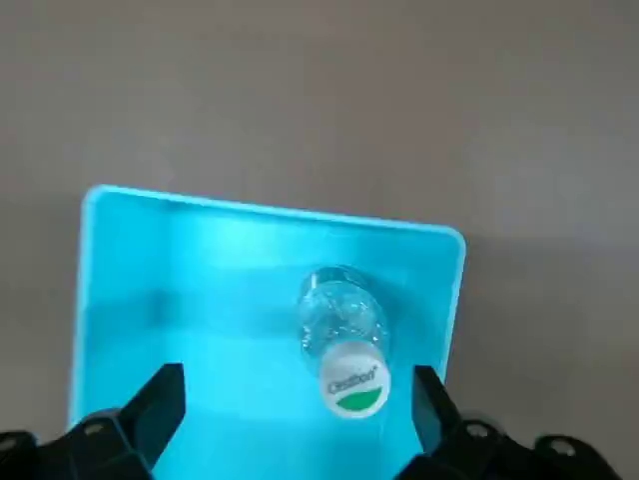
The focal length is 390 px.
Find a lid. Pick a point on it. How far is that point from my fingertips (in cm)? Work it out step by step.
Where the fingertips would meet: pixel (300, 371), depth ≈ 15.6 cm
Lid: pixel (353, 375), depth ≈ 17.2 cm
Ahead = object depth - fingertip depth = 17.2 - 15.6 = 1.6 cm
Right of the fingertips ≈ 2.3 cm
Down from the fingertips ≈ 0.7 cm
Straight-line distance = √(ahead² + right² + down²) = √(1.6² + 2.3² + 0.7²) = 2.9 cm
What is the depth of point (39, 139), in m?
0.328
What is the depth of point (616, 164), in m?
0.339
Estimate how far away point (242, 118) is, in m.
0.330
